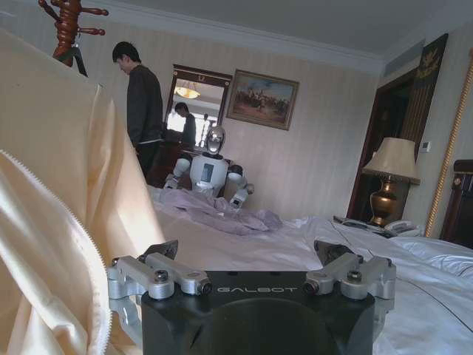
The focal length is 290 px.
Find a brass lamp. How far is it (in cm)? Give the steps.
Pixel: (393, 163)
Edge pixels: (385, 137), (395, 206)
Size in pixels = √((395 − 385)² + (206 − 137)²) = 70 px
Actual size ≈ 56.2 cm
Distance from the camera = focal length × actual size / size in pixels = 290 × 56.2 / 70 = 232.8 cm
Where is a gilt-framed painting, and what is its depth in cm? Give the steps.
Pixel: (261, 99)
Edge pixels: (231, 93), (293, 106)
Size in pixels = √((293 − 231)² + (106 − 93)²) = 63 px
Actual size ≈ 79.4 cm
Distance from the camera = focal length × actual size / size in pixels = 290 × 79.4 / 63 = 365.5 cm
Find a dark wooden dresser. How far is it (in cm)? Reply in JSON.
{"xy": [457, 229], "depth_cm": 176.4}
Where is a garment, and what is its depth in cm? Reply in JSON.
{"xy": [189, 126], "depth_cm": 364.9}
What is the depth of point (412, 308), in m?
0.579
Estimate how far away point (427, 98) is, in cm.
243.2
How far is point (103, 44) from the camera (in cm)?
365.7
